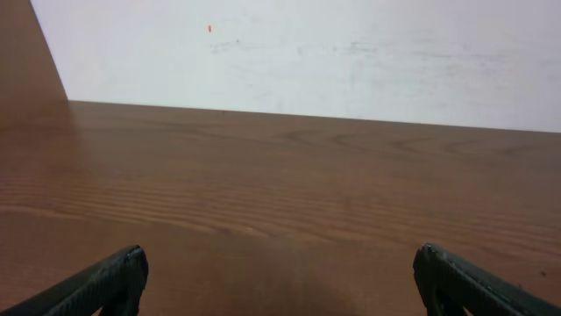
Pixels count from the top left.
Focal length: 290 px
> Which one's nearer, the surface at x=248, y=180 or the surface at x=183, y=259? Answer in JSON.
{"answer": "surface at x=183, y=259"}
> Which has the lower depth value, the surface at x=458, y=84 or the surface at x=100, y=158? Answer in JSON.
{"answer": "surface at x=100, y=158"}
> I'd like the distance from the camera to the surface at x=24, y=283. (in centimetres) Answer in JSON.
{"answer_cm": 26.0}
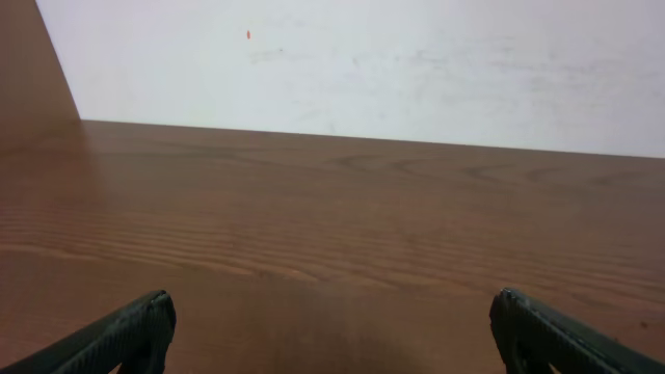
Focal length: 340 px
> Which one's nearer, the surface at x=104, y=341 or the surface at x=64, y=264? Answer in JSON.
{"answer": "surface at x=104, y=341"}
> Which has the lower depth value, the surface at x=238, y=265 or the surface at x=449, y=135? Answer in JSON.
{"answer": "surface at x=238, y=265"}
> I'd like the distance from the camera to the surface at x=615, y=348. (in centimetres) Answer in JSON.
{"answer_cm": 6.1}
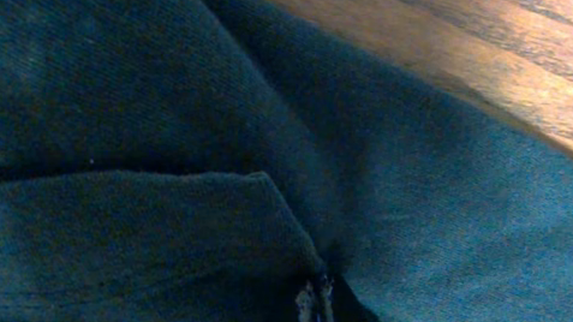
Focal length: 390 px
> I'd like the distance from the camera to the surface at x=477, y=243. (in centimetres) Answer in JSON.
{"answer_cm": 10.1}
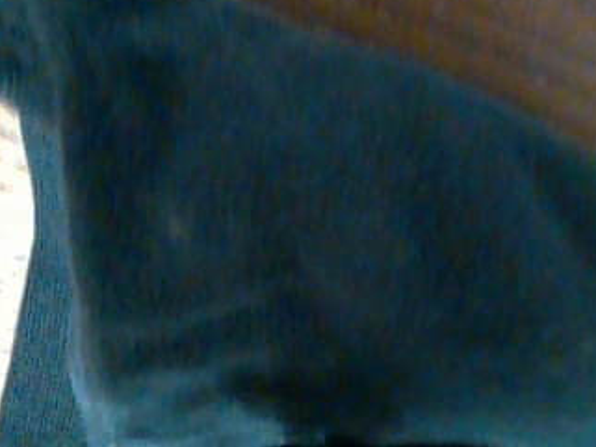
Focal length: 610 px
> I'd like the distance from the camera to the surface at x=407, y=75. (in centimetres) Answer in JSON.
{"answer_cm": 8.3}
